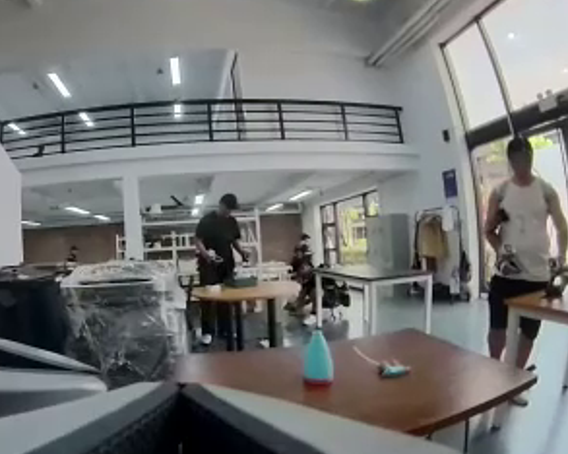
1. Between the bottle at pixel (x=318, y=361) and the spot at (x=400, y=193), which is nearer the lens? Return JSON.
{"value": "bottle at pixel (x=318, y=361)"}
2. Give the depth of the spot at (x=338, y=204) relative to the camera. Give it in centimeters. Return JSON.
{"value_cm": 762.4}
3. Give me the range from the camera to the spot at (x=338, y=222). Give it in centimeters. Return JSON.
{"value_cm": 759.3}
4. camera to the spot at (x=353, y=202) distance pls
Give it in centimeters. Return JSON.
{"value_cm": 732.7}
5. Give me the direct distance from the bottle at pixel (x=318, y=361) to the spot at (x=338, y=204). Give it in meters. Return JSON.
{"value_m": 7.031}
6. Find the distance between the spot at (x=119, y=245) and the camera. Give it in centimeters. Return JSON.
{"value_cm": 532.9}
